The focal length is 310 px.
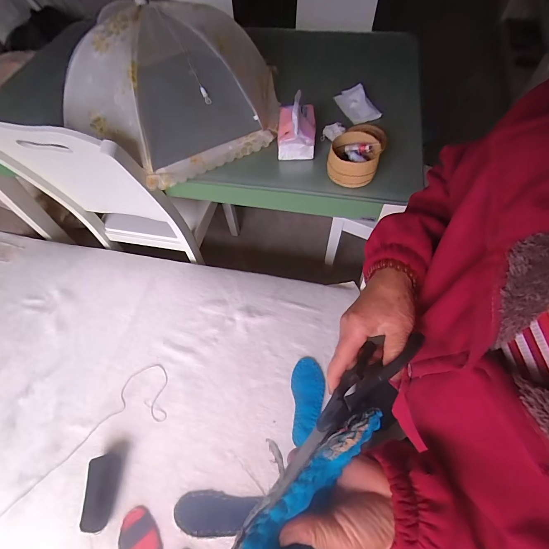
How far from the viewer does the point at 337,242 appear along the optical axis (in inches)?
47.79

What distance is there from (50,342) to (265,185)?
0.828m

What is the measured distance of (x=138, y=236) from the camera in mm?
1139

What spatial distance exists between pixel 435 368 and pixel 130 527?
78.3 centimetres

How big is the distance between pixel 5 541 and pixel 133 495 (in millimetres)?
289

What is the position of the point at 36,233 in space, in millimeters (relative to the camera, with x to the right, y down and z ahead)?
(-991, -172, 1288)

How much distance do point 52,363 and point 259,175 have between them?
813mm

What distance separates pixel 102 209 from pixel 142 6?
56.5 centimetres

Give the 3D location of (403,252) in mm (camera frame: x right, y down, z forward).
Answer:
(139, -23, 332)

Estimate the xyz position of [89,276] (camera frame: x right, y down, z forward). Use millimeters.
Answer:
(-646, 8, 1075)

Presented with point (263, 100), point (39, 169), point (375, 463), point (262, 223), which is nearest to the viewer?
point (375, 463)

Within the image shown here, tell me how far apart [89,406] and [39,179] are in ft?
2.125

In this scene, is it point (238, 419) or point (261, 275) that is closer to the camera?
point (238, 419)

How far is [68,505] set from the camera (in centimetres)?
72.2

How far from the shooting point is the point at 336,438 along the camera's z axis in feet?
0.825

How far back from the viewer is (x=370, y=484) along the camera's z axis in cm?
26.8

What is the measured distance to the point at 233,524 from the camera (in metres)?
0.690

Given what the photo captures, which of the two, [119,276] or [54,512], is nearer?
[54,512]

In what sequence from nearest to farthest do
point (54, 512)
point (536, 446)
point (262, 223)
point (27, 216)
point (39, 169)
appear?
point (536, 446)
point (54, 512)
point (39, 169)
point (27, 216)
point (262, 223)

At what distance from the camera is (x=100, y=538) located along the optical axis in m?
0.684

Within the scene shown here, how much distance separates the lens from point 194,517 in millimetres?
698

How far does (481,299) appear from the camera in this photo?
235mm

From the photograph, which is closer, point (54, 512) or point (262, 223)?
point (54, 512)
